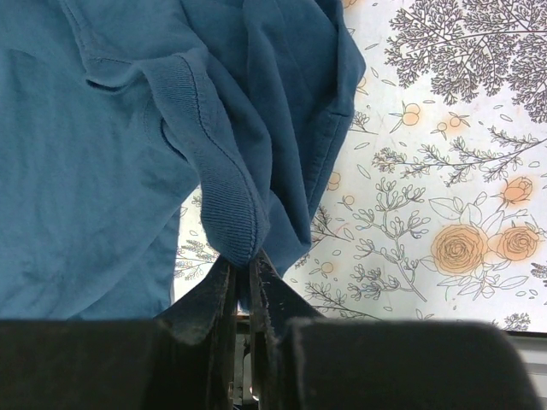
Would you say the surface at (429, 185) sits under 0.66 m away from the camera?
yes
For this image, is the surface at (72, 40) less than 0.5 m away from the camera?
yes
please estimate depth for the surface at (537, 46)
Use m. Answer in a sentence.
Its depth is about 0.252 m.
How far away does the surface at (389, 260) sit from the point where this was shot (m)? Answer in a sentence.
Its depth is about 0.286 m.
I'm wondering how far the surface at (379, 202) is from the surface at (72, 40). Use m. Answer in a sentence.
I get 0.241 m.
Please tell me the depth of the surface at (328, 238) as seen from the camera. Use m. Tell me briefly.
About 0.283 m from the camera.
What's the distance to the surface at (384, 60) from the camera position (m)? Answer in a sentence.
The depth is 0.256 m.
